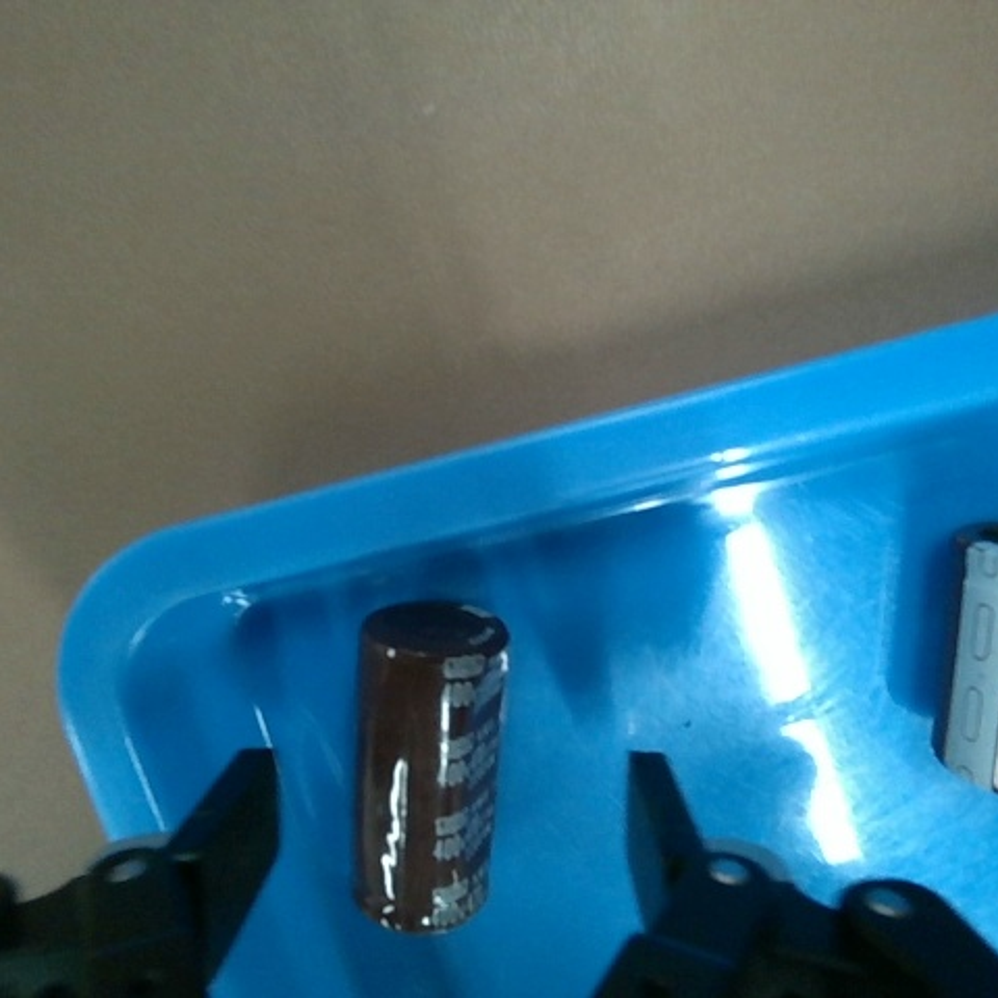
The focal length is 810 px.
Q: Do you know how wide the brown capacitor located at (x=435, y=768) is, in millimetres? Tell me briefly.
A: Probably around 28mm.
Q: Depth to the brown capacitor located at (x=435, y=768), please. (Unit: millimetres) Tell me briefly.
A: 154mm, roughly.
Q: How long would the brown capacitor located at (x=435, y=768) be if I held it up to a ruler, in millimetres? Answer in a sentence.
A: It's about 66mm long.
